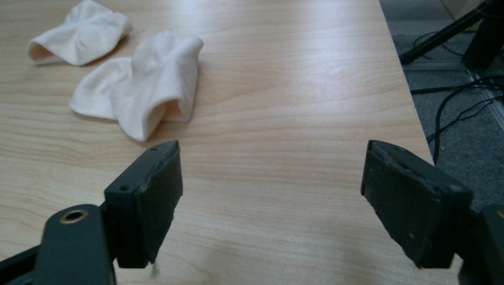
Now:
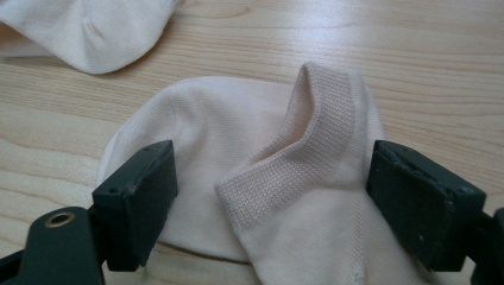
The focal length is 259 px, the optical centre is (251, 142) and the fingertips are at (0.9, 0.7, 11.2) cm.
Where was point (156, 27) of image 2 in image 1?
[113, 40]
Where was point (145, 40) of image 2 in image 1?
[107, 47]
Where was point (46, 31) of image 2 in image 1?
[58, 47]
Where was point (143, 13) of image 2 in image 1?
[106, 34]
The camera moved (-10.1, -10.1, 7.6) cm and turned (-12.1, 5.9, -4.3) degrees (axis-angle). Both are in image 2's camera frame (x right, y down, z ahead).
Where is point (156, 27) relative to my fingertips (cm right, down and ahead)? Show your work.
Match in image 1: (113, 40)
Lens distortion: small
Corrected for the turn = (113, 40) rotated by (12.1, -5.9, 4.3) degrees = (68, -54)
Parallax in x = 68 - 156 = -88 px
Pixels from centre = 68 - 251 = -183 px
Depth = (focal length * move right - pixels from centre * move ahead) / parallax = (259 * (-10.1) - (-183) * 7.6) / (-88) = (-2615.9 - (-1390.8)) / (-88) = -1225.1 / (-88) = 13.9 cm
Right of the camera = (x - centre x) * depth / focal length = (156 - 251) * 13.9 / 259 = -5.1 cm
Down from the camera = (y - centre y) * depth / focal length = (27 - 142) * 13.9 / 259 = -6.2 cm
Offset = (right, down, depth) - fingertips = (-5.1, -6.2, 13.9) - (0.9, 0.7, 11.2) = (-6.0, -6.9, 2.7) cm
Is that point where the fingertips would close? no
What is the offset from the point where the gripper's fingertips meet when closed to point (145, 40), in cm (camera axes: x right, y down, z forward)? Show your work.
Match in image 1: (107, 47)
Lens distortion: small
Corrected for the turn = (107, 47) rotated by (12.1, -5.9, 4.3) degrees = (61, -46)
Parallax in y = -46 - 40 = -86 px
Pixels from centre = -46 - 142 = -188 px
Depth = (focal length * move down - pixels from centre * move ahead) / parallax = (259 * (-10.1) - (-188) * 7.6) / (-86) = (-2615.9 - (-1428.8)) / (-86) = -1187.1 / (-86) = 13.8 cm
Right of the camera = (x - centre x) * depth / focal length = (145 - 251) * 13.8 / 259 = -5.6 cm
Down from the camera = (y - centre y) * depth / focal length = (40 - 142) * 13.8 / 259 = -5.4 cm
Offset = (right, down, depth) - fingertips = (-5.6, -5.4, 13.8) - (0.9, 0.7, 11.2) = (-6.5, -6.1, 2.6) cm
Is that point where the fingertips would close? no
